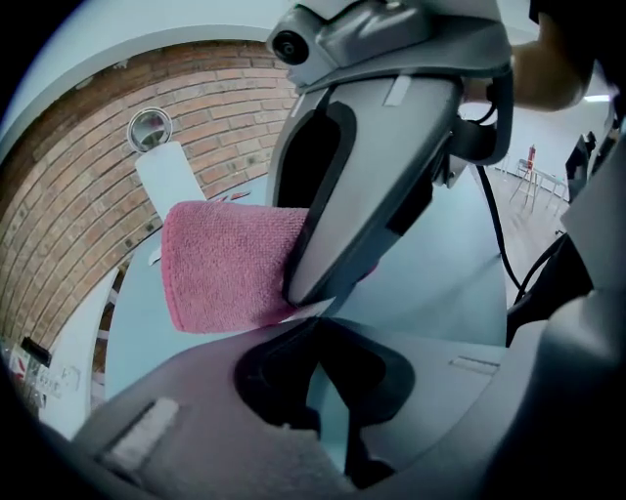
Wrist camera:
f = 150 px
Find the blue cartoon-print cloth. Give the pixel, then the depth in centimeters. No blue cartoon-print cloth in view
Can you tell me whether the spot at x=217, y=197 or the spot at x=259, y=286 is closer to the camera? spot at x=259, y=286
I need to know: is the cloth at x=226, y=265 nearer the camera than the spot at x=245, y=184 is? Yes
